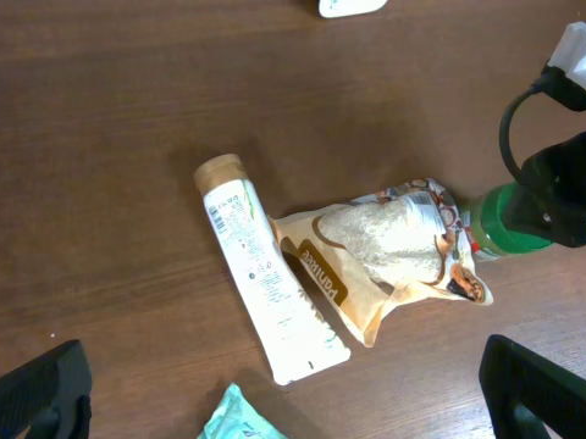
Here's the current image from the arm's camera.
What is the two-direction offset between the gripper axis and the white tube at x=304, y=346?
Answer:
It's 1.4 cm right and 17.2 cm down in the gripper's frame.
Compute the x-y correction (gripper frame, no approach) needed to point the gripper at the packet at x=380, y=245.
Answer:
In the gripper frame, pointing the fingers straight at the packet at x=380, y=245 calls for a shift of 9.0 cm right and 12.0 cm down.
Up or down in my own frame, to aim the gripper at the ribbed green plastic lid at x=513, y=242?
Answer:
Shift down.
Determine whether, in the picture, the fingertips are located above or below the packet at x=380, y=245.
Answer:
The fingertips appear below the packet at x=380, y=245 in the picture.
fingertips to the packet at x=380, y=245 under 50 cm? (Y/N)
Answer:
Y
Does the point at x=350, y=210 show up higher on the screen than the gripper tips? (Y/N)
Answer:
Y.
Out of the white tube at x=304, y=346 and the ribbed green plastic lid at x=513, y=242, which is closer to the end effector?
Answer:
I'd say the white tube.
